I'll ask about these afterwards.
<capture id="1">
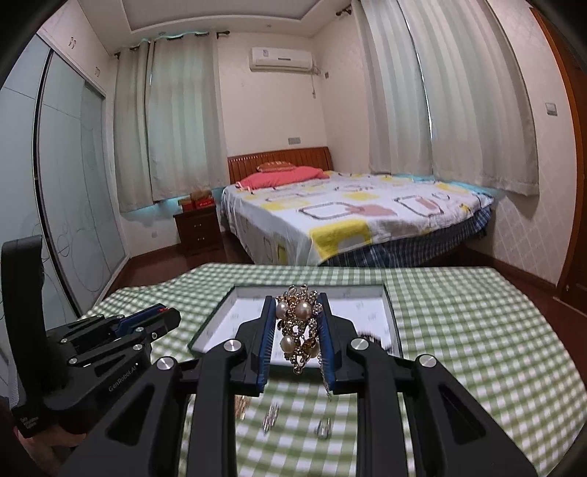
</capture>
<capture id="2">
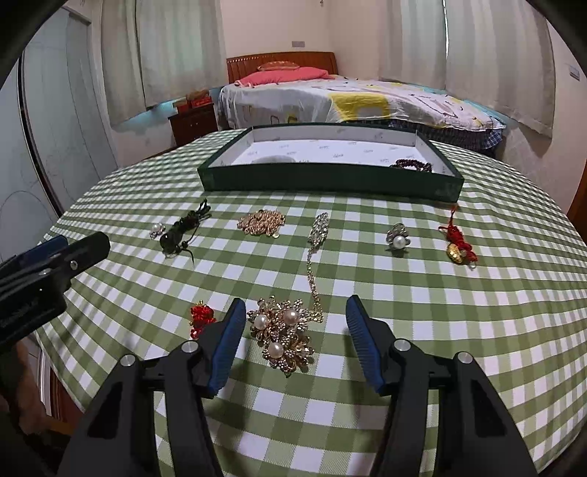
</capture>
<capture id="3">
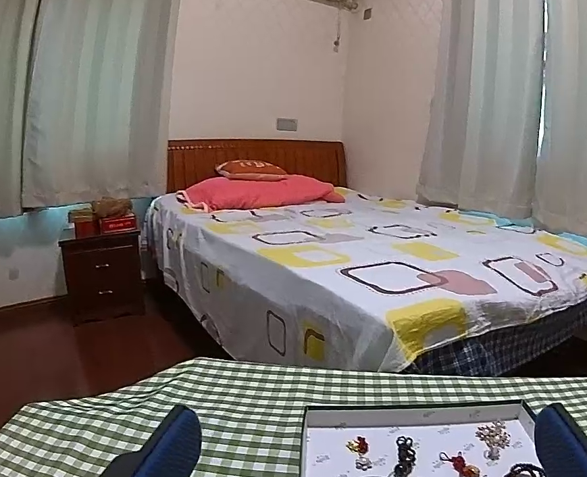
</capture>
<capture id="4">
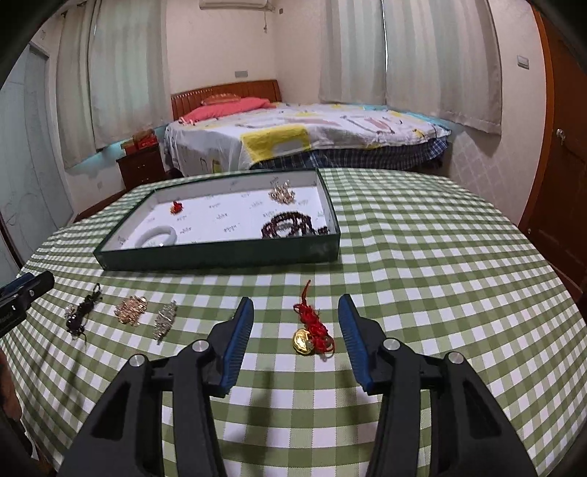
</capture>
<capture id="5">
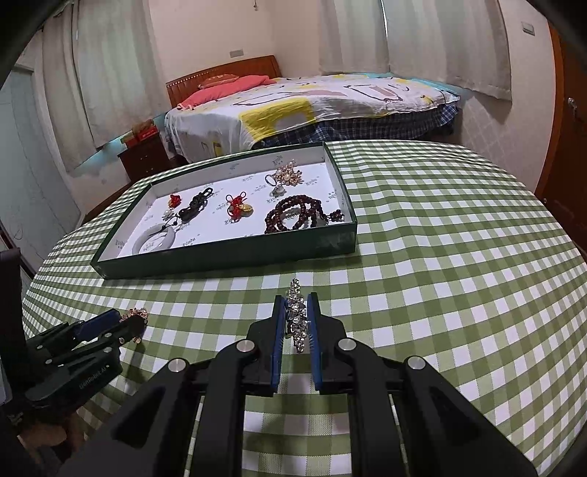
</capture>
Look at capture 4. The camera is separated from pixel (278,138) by 0.59 m.
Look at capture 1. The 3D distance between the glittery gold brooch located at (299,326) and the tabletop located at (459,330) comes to 0.36 m.
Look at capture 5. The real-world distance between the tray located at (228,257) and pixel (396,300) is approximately 0.15 m.
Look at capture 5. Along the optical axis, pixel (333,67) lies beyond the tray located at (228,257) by 1.34 m.
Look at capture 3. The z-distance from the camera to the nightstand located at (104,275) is 2.11 m.
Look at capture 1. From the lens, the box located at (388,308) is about 0.37 m away.
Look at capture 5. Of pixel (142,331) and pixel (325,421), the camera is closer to pixel (325,421).
